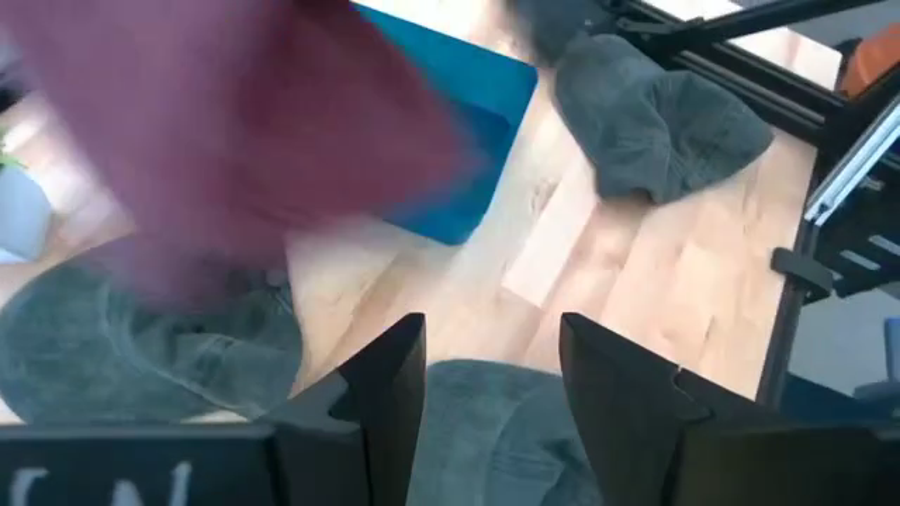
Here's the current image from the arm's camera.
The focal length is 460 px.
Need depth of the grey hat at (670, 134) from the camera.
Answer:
The depth is 48.7 cm.
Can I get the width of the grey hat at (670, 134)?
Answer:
Somewhere near 22.0 cm.
